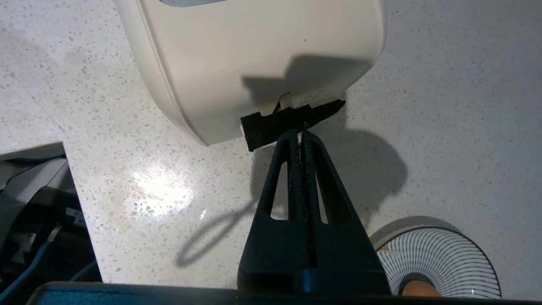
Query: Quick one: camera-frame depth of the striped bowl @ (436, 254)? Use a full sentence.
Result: The camera is separated from the striped bowl @ (436, 254) by 0.301 metres.
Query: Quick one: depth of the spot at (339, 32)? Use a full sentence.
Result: The camera is separated from the spot at (339, 32) by 0.125 metres.
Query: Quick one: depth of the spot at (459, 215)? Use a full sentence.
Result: The camera is separated from the spot at (459, 215) by 0.327 metres.
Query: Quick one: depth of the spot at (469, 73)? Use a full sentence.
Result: The camera is separated from the spot at (469, 73) by 0.327 metres.
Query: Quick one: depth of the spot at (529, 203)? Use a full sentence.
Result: The camera is separated from the spot at (529, 203) by 0.343 metres.
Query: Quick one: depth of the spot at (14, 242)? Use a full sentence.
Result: The camera is separated from the spot at (14, 242) by 0.762 metres.
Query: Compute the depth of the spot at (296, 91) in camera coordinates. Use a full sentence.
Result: The distance between the lens and the spot at (296, 91) is 0.137 metres.
